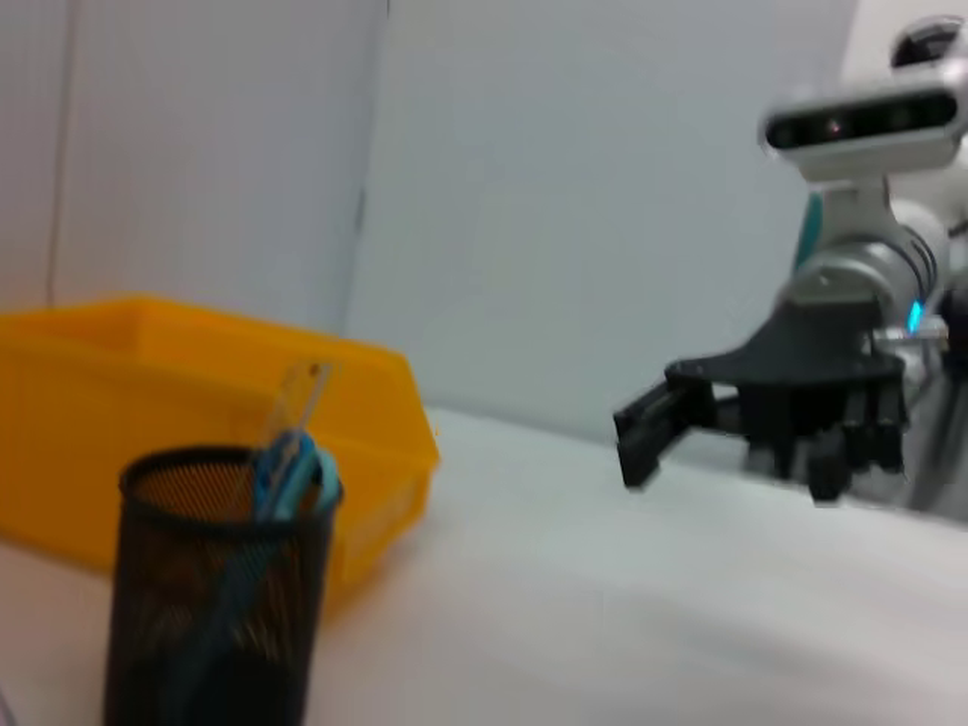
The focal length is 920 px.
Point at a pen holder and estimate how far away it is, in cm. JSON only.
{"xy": [192, 661], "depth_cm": 33.5}
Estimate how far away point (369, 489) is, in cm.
55.2
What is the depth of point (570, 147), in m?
0.823
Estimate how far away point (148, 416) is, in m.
0.449
